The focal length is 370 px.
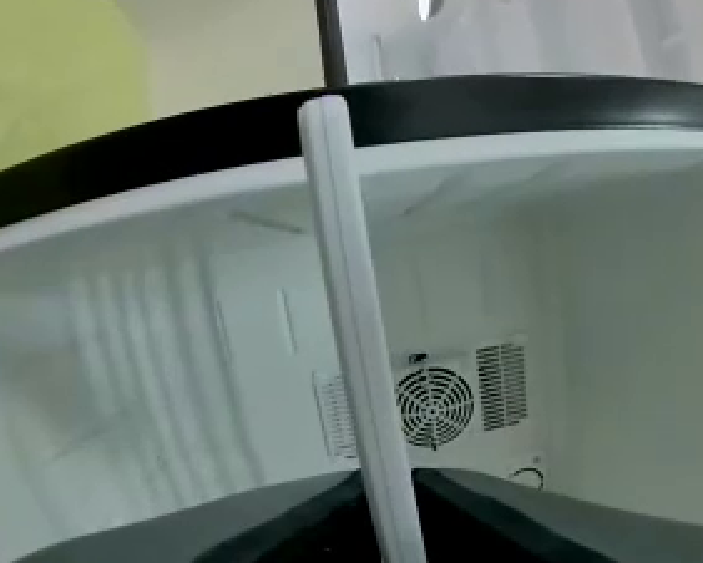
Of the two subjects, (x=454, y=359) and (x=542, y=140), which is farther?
(x=454, y=359)

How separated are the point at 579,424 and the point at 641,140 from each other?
295 mm

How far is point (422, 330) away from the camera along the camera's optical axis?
333 millimetres

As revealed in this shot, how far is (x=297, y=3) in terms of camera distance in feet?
1.561

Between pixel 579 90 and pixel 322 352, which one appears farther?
pixel 322 352

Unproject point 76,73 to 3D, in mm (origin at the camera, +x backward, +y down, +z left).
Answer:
(-320, -210, 286)

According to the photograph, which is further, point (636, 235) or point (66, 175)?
point (636, 235)

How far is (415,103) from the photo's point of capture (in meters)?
0.108

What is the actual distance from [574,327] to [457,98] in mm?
275

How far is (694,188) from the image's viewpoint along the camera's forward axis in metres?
0.153

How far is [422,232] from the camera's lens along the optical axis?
1.077 feet

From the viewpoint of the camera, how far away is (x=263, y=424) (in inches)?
13.47

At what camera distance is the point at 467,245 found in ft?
1.076

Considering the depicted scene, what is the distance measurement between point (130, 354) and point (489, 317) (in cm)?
32.7

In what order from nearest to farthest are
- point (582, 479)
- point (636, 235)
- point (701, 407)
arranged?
point (701, 407), point (636, 235), point (582, 479)

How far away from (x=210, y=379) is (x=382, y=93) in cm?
30.4

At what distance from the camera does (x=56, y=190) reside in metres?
0.111

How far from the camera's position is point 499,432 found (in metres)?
0.343

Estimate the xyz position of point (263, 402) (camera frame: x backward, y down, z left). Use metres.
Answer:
(-0.340, 0.112, 0.084)

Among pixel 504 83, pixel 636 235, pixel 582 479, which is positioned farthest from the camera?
pixel 582 479

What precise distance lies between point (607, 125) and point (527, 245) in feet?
0.758

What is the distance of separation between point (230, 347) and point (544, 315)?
0.969ft

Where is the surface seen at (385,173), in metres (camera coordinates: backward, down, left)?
(-0.125, -0.037, -0.011)
